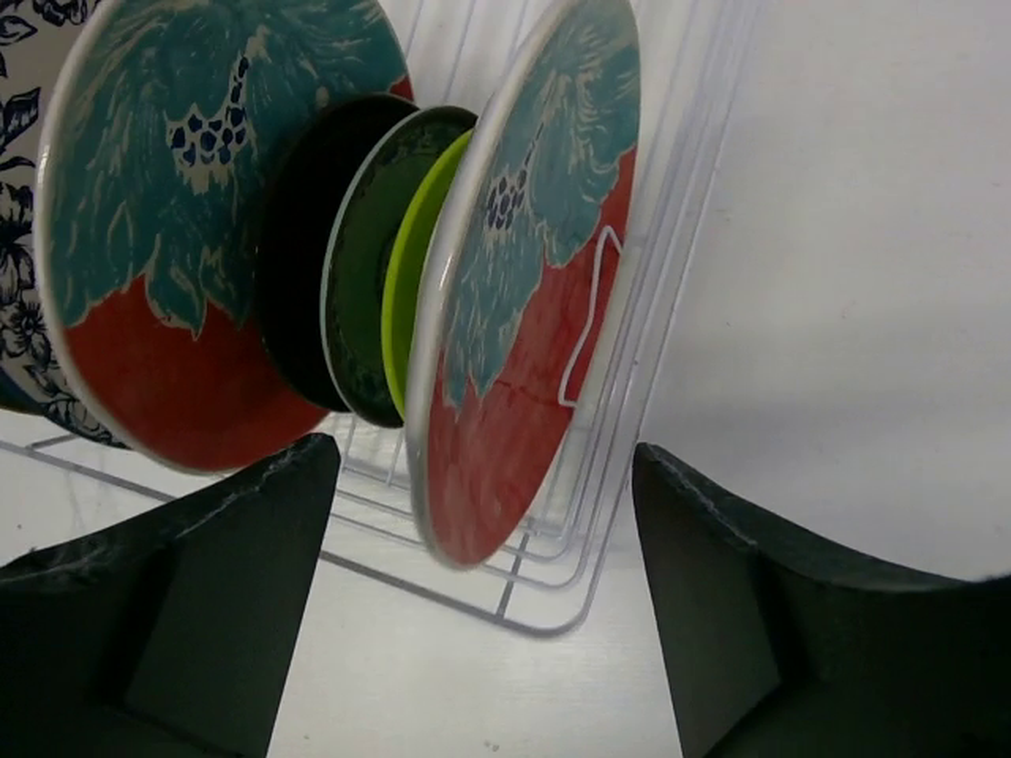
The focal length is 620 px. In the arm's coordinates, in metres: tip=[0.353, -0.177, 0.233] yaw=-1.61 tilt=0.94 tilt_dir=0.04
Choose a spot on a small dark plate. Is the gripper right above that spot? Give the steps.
Small dark plate: at (324, 161)
Going straight down, the gripper lands at: (525, 436)
Gap right in the picture ≈ -0.073 m
Gap up in the picture ≈ 0.106 m
Picture right, in the arm's axes = (cos(yaw), sin(yaw)) = (cos(-1.61), sin(-1.61)) = (-0.039, -0.999)
Picture up, in the arm's axes = (-sin(yaw), cos(yaw)) = (0.999, -0.039)
Move = gap right × picture right + gap up × picture up = -0.073 × (-0.039, -0.999) + 0.106 × (0.999, -0.039) = (0.109, 0.069) m
Goal = tip + move = (0.353, -0.177) + (0.109, 0.069) = (0.462, -0.108) m
Distance to move = √(0.109² + 0.069²) = 0.129 m
Lined up (within 0.02 m)? 0.129 ≥ 0.02, so no
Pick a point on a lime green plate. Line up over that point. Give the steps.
Lime green plate: at (413, 240)
Going straight down, the gripper lands at: (525, 436)
Gap right in the picture ≈ -0.037 m
Gap up in the picture ≈ 0.074 m
Picture right, in the arm's axes = (cos(yaw), sin(yaw)) = (cos(-1.61), sin(-1.61)) = (-0.039, -0.999)
Picture up, in the arm's axes = (-sin(yaw), cos(yaw)) = (0.999, -0.039)
Move = gap right × picture right + gap up × picture up = -0.037 × (-0.039, -0.999) + 0.074 × (0.999, -0.039) = (0.075, 0.034) m
Goal = tip + move = (0.353, -0.177) + (0.075, 0.034) = (0.428, -0.143) m
Distance to move = √(0.075² + 0.034²) = 0.082 m
Lined up before moving (within 0.02 m)? 0.082 ≥ 0.02, so no
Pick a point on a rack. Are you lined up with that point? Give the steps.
Rack: at (534, 591)
Going straight down, the gripper lands at: (525, 436)
Gap right in the picture ≈ -0.002 m
Gap up in the picture ≈ -0.095 m
Picture right, in the arm's axes = (cos(yaw), sin(yaw)) = (cos(-1.61), sin(-1.61)) = (-0.039, -0.999)
Picture up, in the arm's axes = (-sin(yaw), cos(yaw)) = (0.999, -0.039)
Move = gap right × picture right + gap up × picture up = -0.002 × (-0.039, -0.999) + (-0.095) × (0.999, -0.039) = (-0.095, 0.006) m
Goal = tip + move = (0.353, -0.177) + (-0.095, 0.006) = (0.258, -0.171) m
Distance to move = √((-0.095)² + 0.006²) = 0.095 m
Lined up (within 0.02 m)? 0.095 ≥ 0.02, so no
